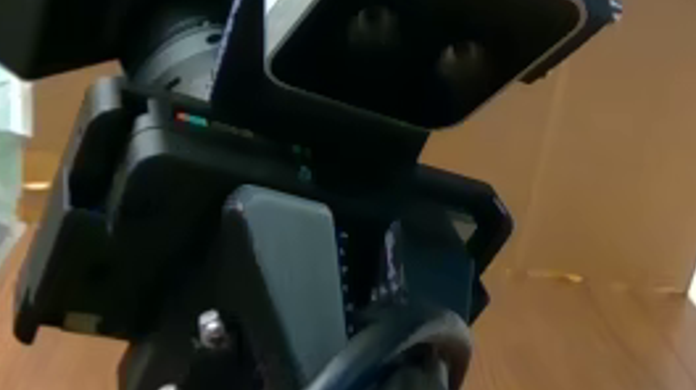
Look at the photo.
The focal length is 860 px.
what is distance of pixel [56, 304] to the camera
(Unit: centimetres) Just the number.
17
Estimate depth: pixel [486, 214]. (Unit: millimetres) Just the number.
204
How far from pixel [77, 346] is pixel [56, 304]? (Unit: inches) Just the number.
25
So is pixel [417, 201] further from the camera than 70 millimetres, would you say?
Yep
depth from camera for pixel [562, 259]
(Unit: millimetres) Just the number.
1050
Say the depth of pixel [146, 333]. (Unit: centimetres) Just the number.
18
